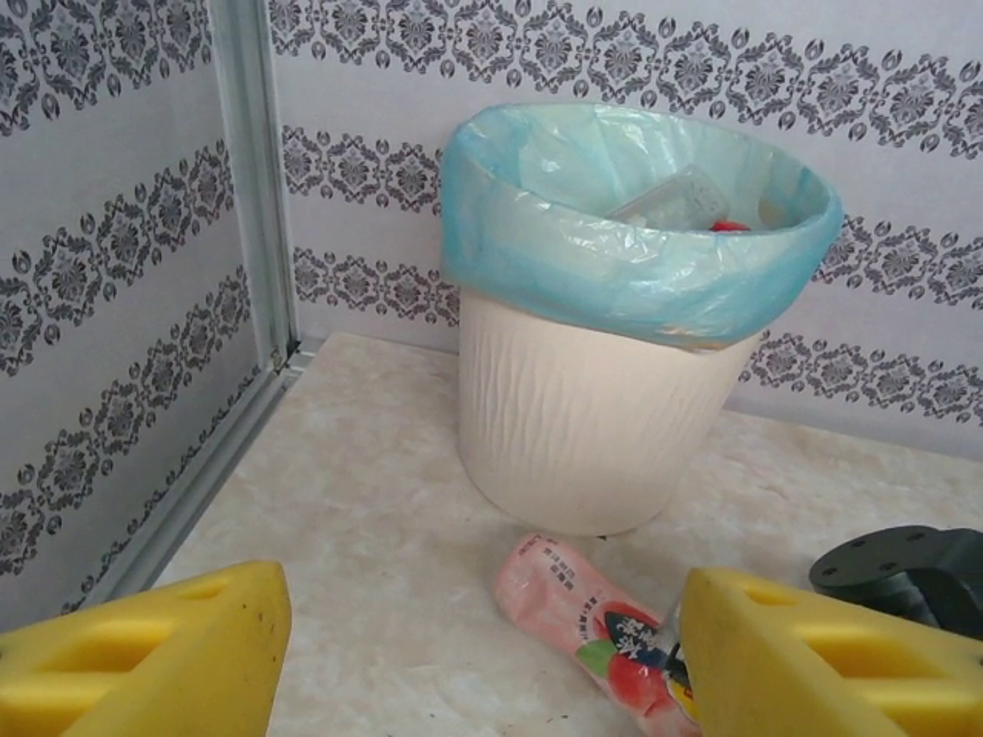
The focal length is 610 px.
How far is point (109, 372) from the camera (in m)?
0.474
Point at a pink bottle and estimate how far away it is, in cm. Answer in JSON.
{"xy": [550, 591], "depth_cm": 41.6}
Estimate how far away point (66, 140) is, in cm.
39.0
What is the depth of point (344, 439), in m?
0.597
